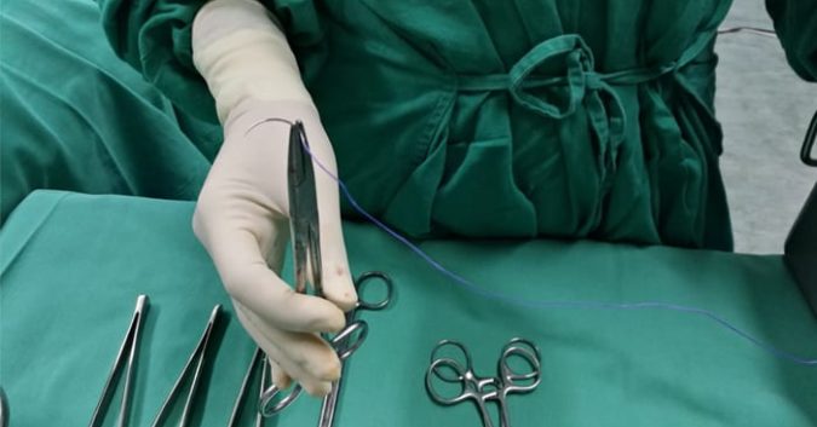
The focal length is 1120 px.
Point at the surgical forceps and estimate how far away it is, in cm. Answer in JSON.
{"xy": [308, 257], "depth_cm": 67.5}
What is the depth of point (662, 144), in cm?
89.0
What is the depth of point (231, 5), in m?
0.813
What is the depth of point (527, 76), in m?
0.829
